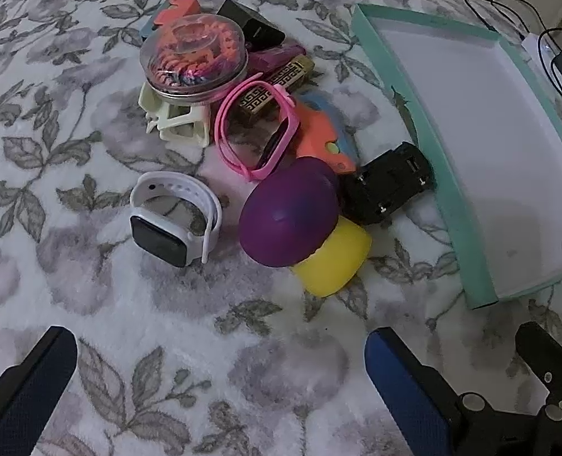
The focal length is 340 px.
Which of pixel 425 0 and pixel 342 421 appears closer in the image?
pixel 342 421

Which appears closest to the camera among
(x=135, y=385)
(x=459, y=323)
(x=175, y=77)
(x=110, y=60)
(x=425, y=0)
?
(x=135, y=385)

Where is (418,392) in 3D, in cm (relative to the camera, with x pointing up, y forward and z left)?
(-4.3, 7.9, -3.9)

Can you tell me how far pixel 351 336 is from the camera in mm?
195

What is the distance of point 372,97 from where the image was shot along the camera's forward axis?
0.274 metres

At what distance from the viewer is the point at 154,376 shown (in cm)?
16.9

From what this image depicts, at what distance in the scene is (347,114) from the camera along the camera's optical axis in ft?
0.857

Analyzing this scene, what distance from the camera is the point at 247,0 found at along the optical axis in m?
0.310

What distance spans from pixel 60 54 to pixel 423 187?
338mm

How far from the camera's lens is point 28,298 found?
0.170 metres

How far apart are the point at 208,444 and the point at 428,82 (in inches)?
13.64

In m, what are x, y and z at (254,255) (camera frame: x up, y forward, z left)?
(-0.014, 0.173, 0.013)

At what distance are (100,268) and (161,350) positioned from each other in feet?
0.208

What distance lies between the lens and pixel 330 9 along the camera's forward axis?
0.323 meters

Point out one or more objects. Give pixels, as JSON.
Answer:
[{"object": "white watch", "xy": [176, 218]}]

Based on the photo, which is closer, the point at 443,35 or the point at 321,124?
the point at 321,124

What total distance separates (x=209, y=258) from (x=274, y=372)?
3.04 inches

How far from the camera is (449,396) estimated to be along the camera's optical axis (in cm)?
7.4
